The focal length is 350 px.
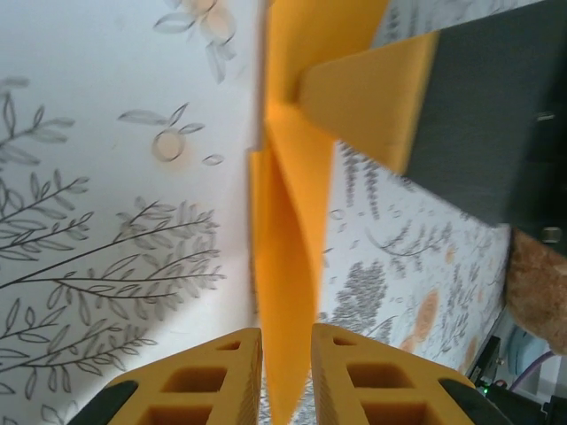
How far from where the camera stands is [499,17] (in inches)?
3.19

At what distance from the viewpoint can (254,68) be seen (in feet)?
0.36

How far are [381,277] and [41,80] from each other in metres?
0.18

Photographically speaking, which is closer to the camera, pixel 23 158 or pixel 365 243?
pixel 23 158

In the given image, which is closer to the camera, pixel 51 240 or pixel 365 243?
pixel 51 240

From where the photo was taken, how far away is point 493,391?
40.0 centimetres

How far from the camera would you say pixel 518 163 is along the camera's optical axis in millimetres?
92

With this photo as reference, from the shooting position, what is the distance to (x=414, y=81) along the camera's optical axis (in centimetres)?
8.7

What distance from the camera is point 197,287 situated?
0.349 feet

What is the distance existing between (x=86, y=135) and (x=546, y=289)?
50.1cm

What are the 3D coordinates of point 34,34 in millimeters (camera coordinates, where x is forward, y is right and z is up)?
(69, -49, 35)

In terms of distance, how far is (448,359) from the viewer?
0.33 m

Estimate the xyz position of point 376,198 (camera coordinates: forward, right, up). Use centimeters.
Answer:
(17.7, 4.9, 0.7)

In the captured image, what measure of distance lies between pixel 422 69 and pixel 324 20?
5.1 cm

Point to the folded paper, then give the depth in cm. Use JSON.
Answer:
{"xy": [288, 239], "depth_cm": 12.7}

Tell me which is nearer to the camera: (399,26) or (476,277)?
(399,26)

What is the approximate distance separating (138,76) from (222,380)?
2.85 inches

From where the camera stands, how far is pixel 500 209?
9.7 centimetres
